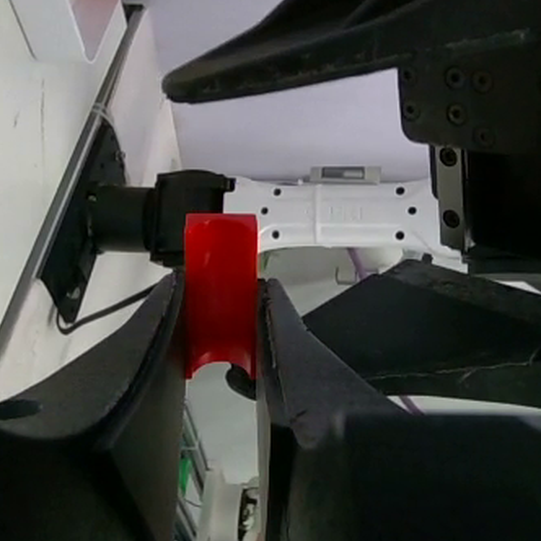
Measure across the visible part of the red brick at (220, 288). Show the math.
True span ≈ 3.2 cm
Opposite edges: (219, 360), (222, 213)
Span in pixels = √((222 - 219)² + (360 - 213)²) = 147 px
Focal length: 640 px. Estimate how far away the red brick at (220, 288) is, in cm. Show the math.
Distance = focal length × true span / span in pixels = 640 × 3.2 / 147 = 13.9 cm
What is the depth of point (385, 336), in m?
0.156
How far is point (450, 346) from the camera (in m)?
0.149
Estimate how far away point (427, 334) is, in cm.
15.4
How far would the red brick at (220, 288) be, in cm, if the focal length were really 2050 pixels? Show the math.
Distance = focal length × true span / span in pixels = 2050 × 3.2 / 147 = 44.6 cm
